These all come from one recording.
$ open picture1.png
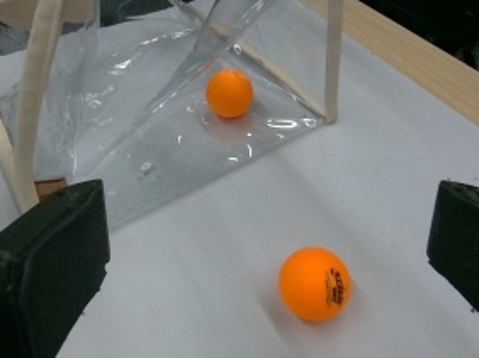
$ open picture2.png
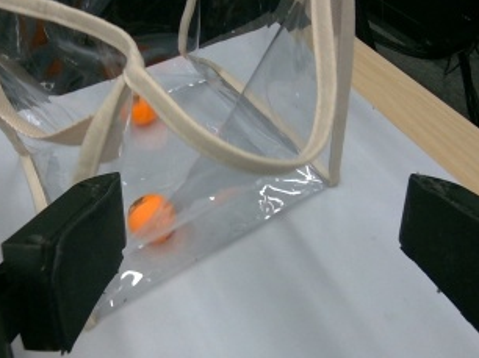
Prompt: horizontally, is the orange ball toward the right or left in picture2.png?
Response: Left.

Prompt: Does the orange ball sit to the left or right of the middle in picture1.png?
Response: Right.

